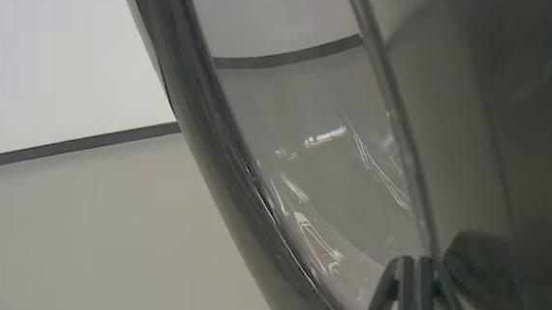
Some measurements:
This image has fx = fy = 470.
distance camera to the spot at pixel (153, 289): 92 cm
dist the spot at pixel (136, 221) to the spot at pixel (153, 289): 29 cm
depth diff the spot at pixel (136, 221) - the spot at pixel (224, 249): 20 cm
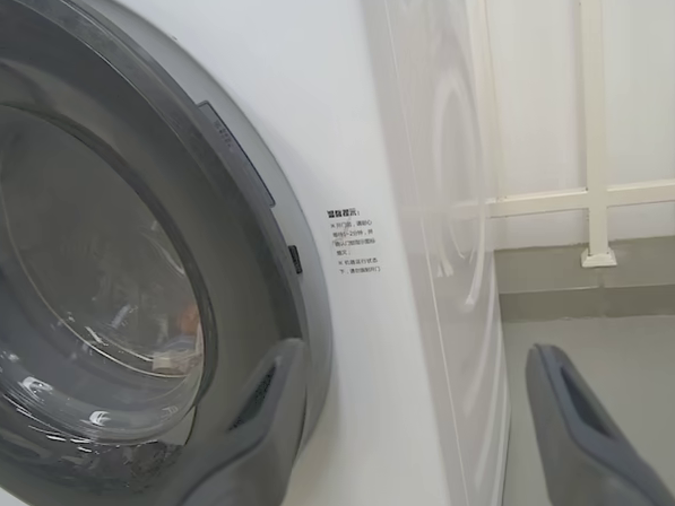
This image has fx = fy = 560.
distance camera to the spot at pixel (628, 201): 98 cm
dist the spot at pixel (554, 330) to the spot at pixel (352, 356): 72 cm
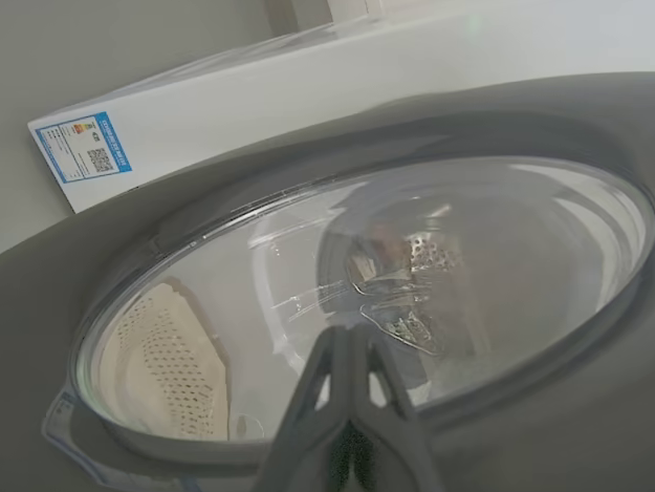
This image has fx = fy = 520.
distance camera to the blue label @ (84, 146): 62 cm
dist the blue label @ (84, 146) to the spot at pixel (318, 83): 32 cm
